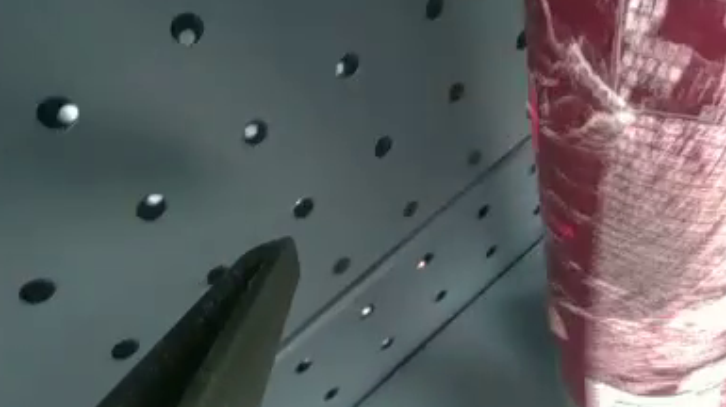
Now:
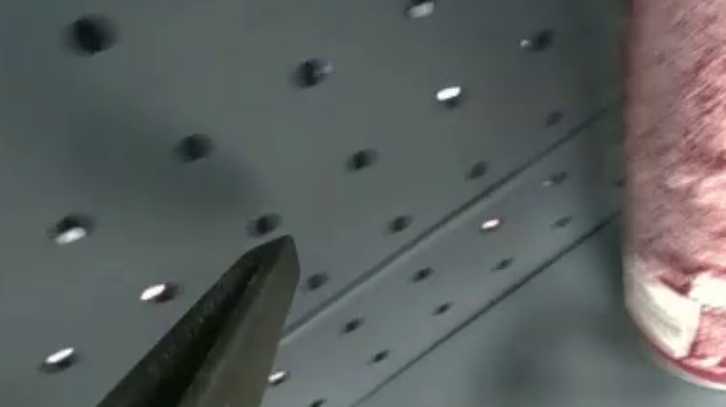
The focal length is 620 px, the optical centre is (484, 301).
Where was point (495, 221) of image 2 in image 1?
[424, 259]
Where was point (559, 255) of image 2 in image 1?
[490, 283]
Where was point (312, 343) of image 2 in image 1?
hidden
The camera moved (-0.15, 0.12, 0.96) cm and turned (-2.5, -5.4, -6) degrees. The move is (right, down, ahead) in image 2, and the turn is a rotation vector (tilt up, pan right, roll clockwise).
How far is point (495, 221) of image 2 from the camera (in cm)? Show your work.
Match in image 1: (424, 259)
Lens distortion: small
Corrected for the turn = (424, 259) rotated by (2.5, 5.4, 6) degrees = (489, 229)
Disparity in y = 229 - 221 = 8 px, too small to triangulate
Depth by eye ≈ 18.2 cm
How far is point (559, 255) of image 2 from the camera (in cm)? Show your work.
Match in image 1: (490, 283)
Lens distortion: small
Corrected for the turn = (490, 283) rotated by (2.5, 5.4, 6) degrees = (552, 260)
Disparity in x = 552 - 559 = -7 px, too small to triangulate
Depth by eye ≈ 21.5 cm
